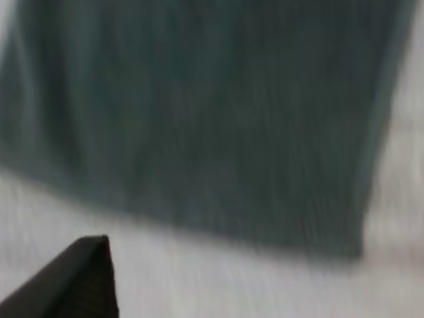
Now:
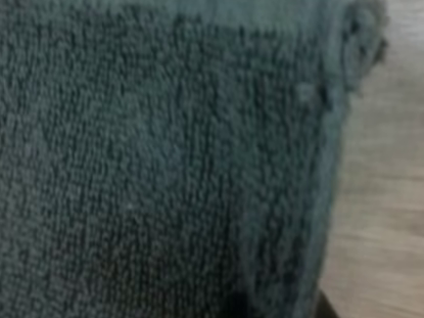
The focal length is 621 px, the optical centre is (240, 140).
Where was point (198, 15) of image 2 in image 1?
out of view
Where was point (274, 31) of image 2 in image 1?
out of view
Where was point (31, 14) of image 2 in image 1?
out of view
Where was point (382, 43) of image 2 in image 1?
out of view
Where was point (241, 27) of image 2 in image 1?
out of view
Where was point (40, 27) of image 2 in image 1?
out of view
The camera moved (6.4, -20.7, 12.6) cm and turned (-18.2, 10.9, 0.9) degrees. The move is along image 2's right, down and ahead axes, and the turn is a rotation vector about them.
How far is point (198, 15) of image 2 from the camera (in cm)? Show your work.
Same point in image 1: out of view, so can't triangulate
Depth by eye: about 12.9 cm
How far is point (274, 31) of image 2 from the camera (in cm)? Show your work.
Same point in image 1: out of view, so can't triangulate
Depth by eye: about 12.1 cm
